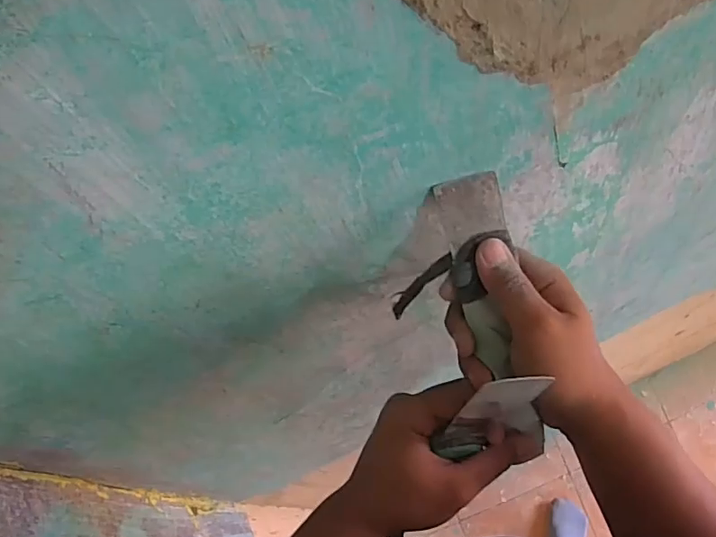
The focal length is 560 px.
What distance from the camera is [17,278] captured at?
220mm

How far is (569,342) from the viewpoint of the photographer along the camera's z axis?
0.893ft

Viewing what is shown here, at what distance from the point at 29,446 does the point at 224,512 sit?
1.372ft

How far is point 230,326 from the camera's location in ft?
1.108

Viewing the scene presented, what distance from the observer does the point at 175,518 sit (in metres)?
0.592

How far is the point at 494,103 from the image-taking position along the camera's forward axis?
24.4 cm

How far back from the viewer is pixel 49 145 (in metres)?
0.176

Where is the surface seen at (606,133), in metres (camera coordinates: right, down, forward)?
(0.142, -0.082, 0.293)

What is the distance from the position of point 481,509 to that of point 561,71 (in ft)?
3.915

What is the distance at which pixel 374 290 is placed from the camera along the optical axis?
0.366 metres

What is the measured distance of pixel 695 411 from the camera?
3.867 ft

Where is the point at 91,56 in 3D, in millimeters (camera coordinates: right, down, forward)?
(-83, -71, 155)

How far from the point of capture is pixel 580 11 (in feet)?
0.669

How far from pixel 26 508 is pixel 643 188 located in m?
0.555

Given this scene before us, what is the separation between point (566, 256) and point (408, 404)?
0.646 feet

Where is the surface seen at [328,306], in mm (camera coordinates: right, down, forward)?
(-19, 25, 365)

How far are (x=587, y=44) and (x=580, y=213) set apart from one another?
0.171 meters
